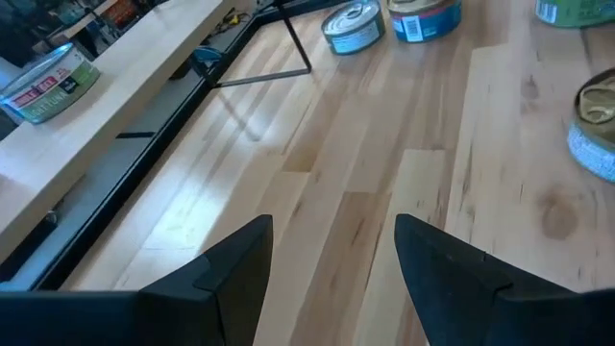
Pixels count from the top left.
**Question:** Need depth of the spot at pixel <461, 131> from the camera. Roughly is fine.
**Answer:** 268 mm.

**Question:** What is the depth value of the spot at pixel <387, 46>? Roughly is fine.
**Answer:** 399 mm.

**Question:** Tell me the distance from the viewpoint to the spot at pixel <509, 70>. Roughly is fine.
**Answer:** 287 mm.

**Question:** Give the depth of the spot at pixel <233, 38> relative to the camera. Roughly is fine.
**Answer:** 609 mm.

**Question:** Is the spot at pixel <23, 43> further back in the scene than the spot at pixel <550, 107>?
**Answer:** Yes.

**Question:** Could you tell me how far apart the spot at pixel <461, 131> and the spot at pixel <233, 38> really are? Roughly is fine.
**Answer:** 499 mm.

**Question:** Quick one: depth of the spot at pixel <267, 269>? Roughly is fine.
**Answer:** 95 mm.

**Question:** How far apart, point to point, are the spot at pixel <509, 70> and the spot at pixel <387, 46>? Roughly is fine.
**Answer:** 156 mm.

